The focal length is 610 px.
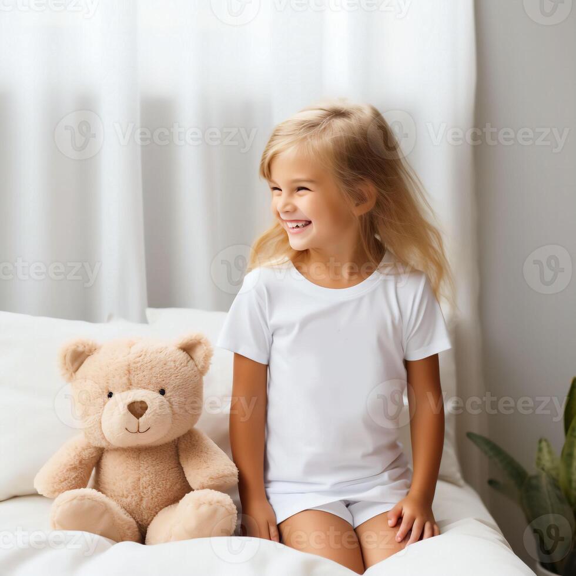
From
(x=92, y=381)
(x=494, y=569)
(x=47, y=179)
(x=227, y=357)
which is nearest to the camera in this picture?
(x=494, y=569)

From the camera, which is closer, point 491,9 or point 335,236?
point 335,236

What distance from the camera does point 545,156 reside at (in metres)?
1.56

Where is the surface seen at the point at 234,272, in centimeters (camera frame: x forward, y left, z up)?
(149, 13, 4)

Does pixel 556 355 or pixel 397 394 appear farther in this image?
pixel 556 355

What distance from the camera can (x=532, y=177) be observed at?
156cm

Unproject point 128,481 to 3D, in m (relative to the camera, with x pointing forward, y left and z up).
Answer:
(0.92, 0.24, -0.29)

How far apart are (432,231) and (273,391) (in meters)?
0.42

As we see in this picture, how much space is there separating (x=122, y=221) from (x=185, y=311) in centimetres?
26

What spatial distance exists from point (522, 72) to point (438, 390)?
91cm

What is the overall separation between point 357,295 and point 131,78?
29.9 inches

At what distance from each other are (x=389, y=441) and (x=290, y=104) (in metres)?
0.81

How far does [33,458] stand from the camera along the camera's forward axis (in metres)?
1.03

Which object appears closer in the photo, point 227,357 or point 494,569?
point 494,569

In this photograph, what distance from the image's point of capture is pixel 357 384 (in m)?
1.02

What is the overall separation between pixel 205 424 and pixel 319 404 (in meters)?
0.23

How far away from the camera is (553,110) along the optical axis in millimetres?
1542

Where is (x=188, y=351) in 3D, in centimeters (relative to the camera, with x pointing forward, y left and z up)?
(98, 16, -10)

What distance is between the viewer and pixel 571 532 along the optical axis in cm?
127

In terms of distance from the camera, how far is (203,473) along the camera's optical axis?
927 millimetres

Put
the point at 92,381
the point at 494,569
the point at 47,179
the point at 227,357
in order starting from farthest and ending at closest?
1. the point at 47,179
2. the point at 227,357
3. the point at 92,381
4. the point at 494,569

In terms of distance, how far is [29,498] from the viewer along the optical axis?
104cm

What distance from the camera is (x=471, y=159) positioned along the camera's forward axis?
4.92 ft
